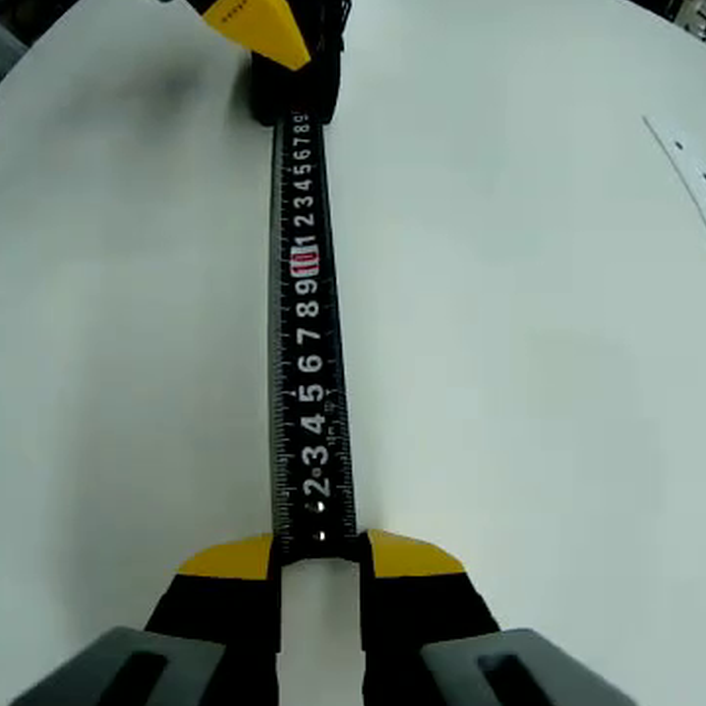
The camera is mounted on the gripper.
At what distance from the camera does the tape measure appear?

roughly 4.5 in

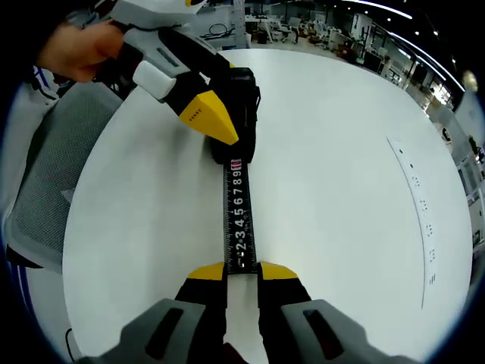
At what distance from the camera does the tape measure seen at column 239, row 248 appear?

roughly 4.6 in

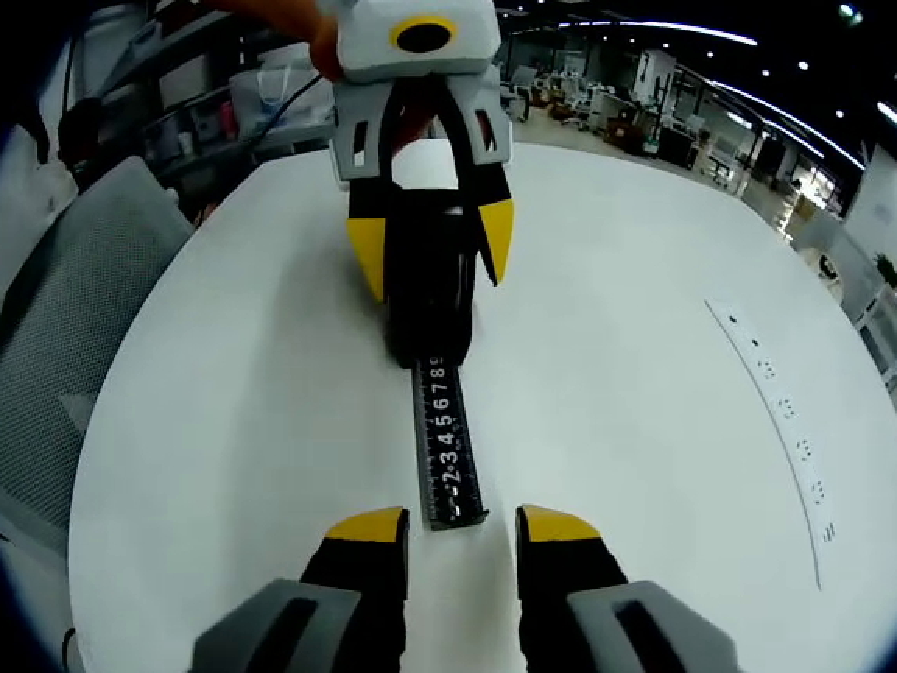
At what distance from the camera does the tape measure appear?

roughly 5.4 in

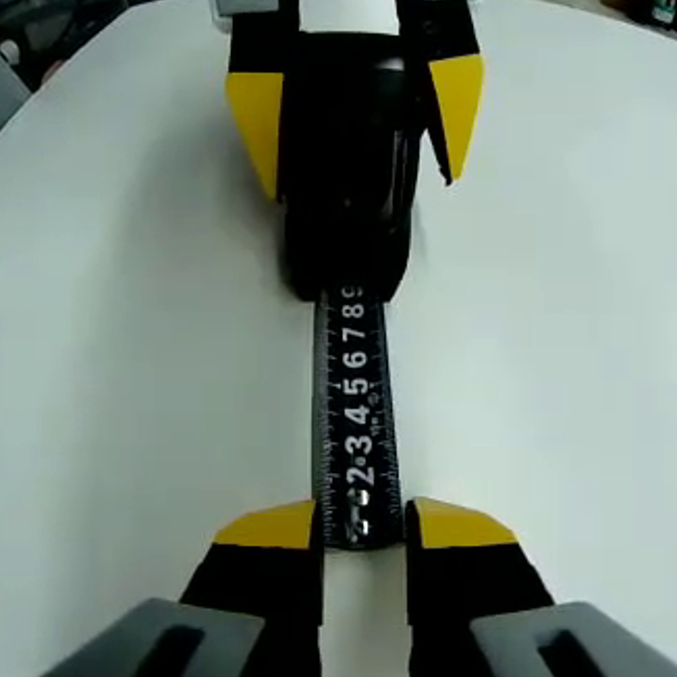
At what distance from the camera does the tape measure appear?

roughly 4.6 in

